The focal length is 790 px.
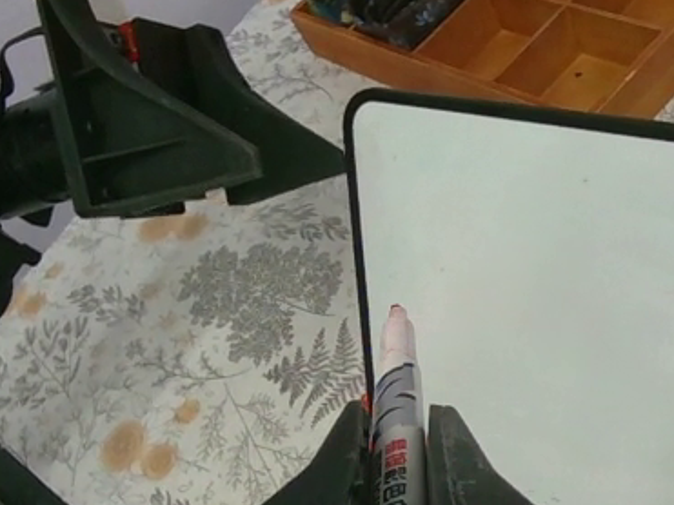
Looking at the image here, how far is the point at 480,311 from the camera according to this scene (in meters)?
0.345

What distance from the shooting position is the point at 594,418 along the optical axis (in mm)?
317

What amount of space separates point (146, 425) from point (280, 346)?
11.6 cm

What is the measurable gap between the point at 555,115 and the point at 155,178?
0.176 metres

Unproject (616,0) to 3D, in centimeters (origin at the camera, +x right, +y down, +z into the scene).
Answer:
(20.8, -18.6, 58.3)

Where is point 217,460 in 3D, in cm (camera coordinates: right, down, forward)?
(-7.9, 14.0, 52.4)

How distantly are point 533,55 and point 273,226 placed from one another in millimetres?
237

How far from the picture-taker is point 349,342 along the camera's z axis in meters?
0.531

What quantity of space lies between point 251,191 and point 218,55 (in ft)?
0.246

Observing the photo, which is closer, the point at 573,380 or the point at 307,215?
the point at 573,380

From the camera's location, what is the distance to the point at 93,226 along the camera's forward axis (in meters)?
0.761

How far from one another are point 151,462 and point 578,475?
0.324 meters

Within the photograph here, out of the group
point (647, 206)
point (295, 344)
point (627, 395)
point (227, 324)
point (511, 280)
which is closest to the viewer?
point (647, 206)

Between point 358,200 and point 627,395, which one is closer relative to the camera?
point 627,395

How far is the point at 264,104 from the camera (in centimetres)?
43.0

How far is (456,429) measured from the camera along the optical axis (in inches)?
4.86

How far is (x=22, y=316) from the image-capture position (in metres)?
0.729

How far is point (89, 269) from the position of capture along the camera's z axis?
724 millimetres

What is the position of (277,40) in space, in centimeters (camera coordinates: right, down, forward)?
(-5.7, -20.7, 80.8)

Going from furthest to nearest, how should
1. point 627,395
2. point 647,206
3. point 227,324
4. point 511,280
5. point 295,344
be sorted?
point 227,324 > point 295,344 > point 511,280 > point 627,395 > point 647,206

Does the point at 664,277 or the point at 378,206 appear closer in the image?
the point at 664,277

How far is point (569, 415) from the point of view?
1.071 feet

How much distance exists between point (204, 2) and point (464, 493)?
867mm
